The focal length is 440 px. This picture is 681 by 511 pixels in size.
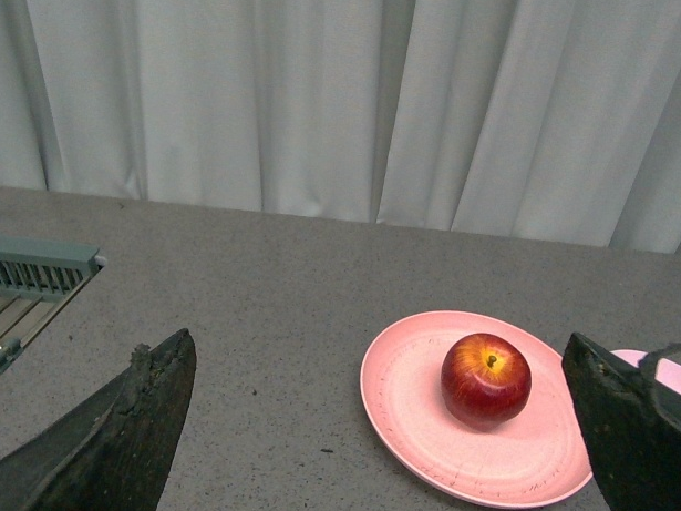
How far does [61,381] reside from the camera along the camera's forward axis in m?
0.435

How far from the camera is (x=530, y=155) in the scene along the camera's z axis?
668 mm

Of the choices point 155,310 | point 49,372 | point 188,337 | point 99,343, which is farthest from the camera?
point 155,310

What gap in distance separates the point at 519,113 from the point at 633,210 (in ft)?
0.903

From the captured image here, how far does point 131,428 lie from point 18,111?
85.9cm

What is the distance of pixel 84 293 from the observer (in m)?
0.557

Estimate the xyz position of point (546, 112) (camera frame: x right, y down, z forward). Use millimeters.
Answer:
(300, -208, 647)

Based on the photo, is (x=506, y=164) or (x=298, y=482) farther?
(x=506, y=164)

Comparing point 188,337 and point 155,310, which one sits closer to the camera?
point 188,337

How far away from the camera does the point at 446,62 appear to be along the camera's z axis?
0.611 meters

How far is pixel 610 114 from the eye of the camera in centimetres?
63.2

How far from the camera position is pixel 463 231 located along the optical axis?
29.49 inches

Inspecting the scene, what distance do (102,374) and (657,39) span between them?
78.0 cm

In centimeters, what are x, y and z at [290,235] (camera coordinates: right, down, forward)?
(-8.0, -3.2, 70.8)

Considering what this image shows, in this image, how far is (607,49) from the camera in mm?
591

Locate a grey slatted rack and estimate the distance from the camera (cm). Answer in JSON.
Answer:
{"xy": [31, 268], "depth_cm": 63.8}

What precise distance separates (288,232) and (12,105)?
49.6 cm

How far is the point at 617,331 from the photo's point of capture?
1.842 ft
